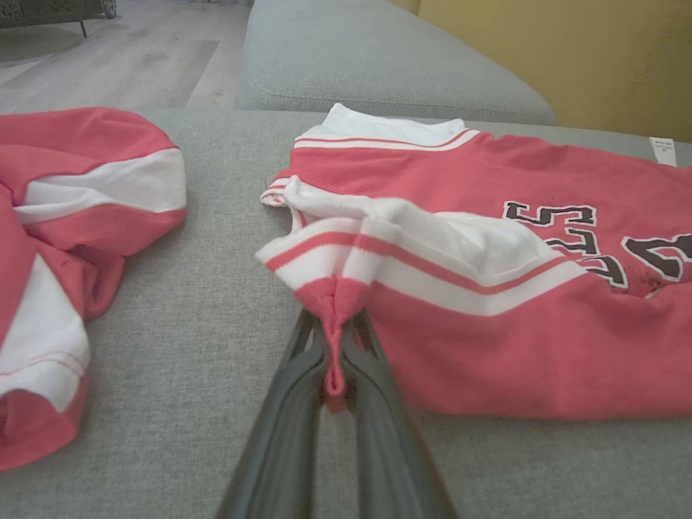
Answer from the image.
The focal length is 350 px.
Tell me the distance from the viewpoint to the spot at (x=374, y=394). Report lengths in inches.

That's 2.8 in.

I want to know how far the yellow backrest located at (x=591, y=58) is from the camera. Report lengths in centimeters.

Maybe 57.3 cm.

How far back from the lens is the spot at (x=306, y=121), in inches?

12.9 in or so.

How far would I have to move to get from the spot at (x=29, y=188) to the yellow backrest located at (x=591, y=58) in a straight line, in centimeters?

Close to 75.6 cm.

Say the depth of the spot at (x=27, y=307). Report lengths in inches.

The camera is 5.0 in from the spot at (x=27, y=307).

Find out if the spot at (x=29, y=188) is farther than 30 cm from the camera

no

